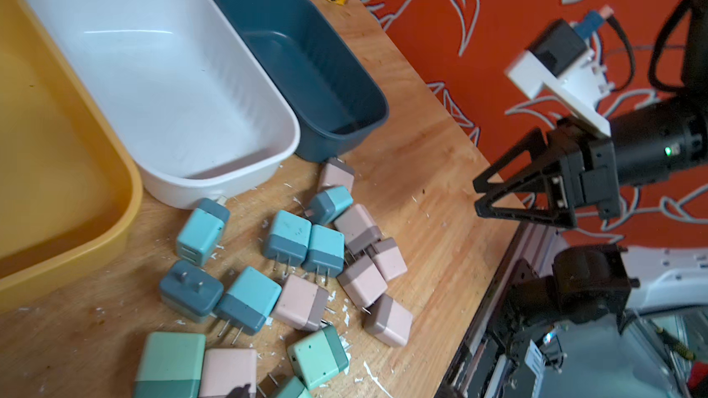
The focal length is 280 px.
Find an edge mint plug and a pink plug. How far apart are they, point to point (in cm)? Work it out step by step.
Edge mint plug: at (169, 367), depth ≈ 20.2 cm
Pink plug: at (227, 370), depth ≈ 21.7 cm
Gap across the image ≈ 3.7 cm
Depth gap = 21.7 - 20.2 = 1.5 cm
Distance = sqrt(gap across the image^2 + depth gap^2) = sqrt(3.7^2 + 1.5^2) = 4.0 cm
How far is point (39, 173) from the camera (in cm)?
23.0
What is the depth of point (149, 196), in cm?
26.5
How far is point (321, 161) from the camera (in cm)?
37.8
